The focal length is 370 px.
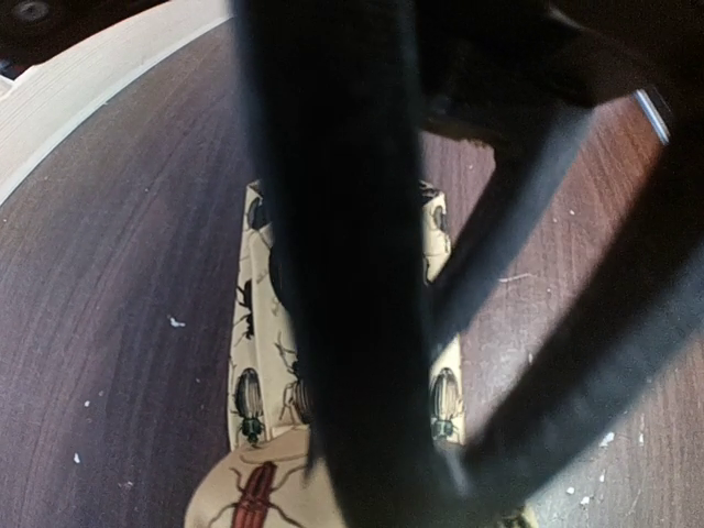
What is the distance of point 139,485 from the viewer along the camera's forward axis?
0.10 metres

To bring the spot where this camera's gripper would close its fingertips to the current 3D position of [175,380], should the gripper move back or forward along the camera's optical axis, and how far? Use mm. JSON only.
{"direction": "forward", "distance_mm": 21}

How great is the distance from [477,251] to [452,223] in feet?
0.24

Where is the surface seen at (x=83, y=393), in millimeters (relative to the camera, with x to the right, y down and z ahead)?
(-106, 45, 109)

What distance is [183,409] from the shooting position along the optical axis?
4.28 inches

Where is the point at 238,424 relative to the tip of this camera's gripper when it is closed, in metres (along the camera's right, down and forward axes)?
(-0.039, -0.008, 0.010)

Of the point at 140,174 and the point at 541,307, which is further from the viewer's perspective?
the point at 140,174

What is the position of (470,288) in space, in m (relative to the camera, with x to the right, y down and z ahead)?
(0.023, 0.003, 0.075)

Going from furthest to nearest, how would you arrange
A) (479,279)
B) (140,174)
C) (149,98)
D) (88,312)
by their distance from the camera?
(149,98), (140,174), (88,312), (479,279)

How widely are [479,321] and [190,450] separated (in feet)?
0.35

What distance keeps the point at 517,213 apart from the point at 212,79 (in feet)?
0.70

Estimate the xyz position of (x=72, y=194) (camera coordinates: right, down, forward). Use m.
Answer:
(-0.160, -0.045, 0.159)

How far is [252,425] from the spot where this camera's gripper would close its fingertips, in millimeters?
35

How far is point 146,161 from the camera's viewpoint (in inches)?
6.55

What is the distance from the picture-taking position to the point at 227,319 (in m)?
0.12

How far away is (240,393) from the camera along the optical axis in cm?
10.7

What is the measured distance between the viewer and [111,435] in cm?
10.3

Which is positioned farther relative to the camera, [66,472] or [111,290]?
[111,290]

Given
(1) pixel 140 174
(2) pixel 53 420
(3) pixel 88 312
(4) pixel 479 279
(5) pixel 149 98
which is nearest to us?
(4) pixel 479 279

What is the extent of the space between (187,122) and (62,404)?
6.14 inches

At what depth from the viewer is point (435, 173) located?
0.518ft

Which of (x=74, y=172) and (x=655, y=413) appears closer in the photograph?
(x=655, y=413)

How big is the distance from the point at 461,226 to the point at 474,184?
0.080 feet

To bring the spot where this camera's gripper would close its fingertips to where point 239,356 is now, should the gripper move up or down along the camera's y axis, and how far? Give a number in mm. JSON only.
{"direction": "up", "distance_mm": 26}

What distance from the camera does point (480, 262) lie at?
74 mm

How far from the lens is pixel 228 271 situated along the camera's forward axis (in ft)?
0.44

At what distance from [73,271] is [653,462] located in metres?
0.25
